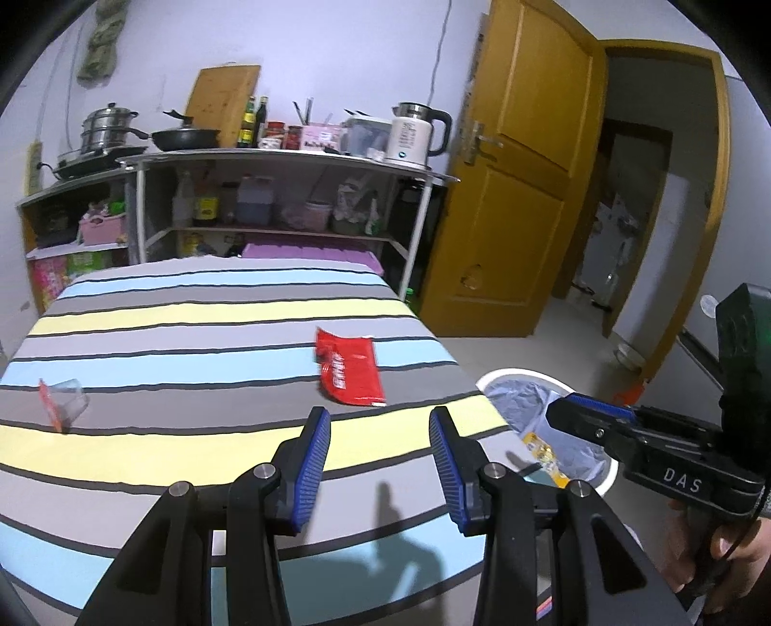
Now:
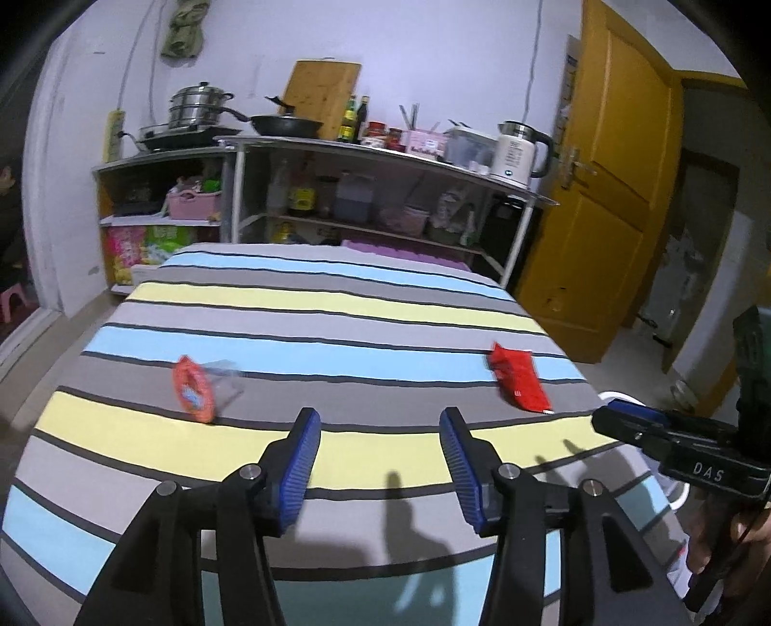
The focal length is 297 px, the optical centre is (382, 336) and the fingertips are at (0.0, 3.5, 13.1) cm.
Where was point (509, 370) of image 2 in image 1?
[334, 360]
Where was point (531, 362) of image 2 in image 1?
[372, 349]
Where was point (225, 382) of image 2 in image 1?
[74, 398]
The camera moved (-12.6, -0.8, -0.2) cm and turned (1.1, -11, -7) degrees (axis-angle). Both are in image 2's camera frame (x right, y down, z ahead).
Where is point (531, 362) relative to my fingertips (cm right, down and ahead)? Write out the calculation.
Same point in image 1: (372, 349)
Lens distortion: too large to triangulate
Depth: about 31.5 cm
Right of the camera: about 17.4 cm
Down from the camera: about 3.0 cm
Offset = (right, down, depth) - fingertips = (17.4, 3.0, 31.5) - (0.0, 3.5, 13.1) = (17.4, -0.5, 18.4) cm
Between the fingers? no
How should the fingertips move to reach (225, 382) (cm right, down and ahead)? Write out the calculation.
Same point in image 1: (74, 398)
Lens distortion: too large to triangulate
Depth: about 20.0 cm
Right of the camera: about -11.9 cm
Down from the camera: about 3.5 cm
Offset = (right, down, depth) - fingertips = (-11.9, 3.5, 20.0) - (0.0, 3.5, 13.1) = (-11.9, 0.0, 6.9) cm
Between the fingers? no
